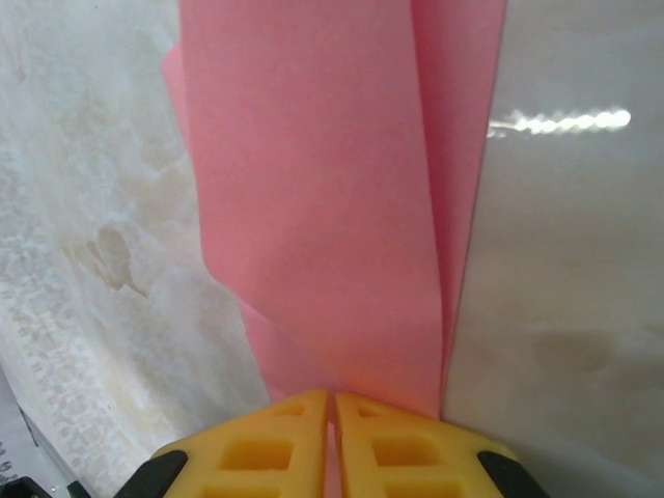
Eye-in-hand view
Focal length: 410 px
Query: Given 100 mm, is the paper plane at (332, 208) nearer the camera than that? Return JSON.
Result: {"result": true}
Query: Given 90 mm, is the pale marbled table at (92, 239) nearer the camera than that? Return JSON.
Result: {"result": false}
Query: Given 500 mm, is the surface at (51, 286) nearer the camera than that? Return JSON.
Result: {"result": true}
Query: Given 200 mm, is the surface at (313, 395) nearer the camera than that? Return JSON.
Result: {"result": true}
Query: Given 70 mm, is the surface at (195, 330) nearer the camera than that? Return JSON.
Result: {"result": false}
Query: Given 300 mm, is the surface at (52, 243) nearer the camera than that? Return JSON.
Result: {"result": true}
